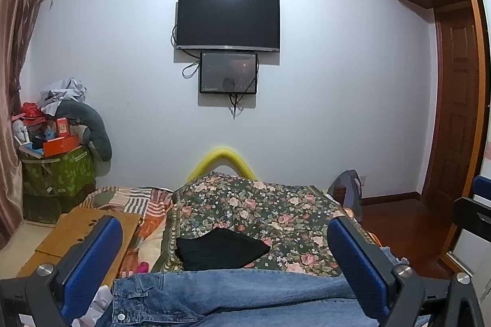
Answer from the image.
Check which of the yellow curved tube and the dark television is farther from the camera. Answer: the yellow curved tube
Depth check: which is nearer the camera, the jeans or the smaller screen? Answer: the jeans
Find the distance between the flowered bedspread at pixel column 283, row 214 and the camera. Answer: 93 cm
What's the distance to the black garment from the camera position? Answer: 73 cm
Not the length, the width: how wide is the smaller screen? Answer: 40 cm
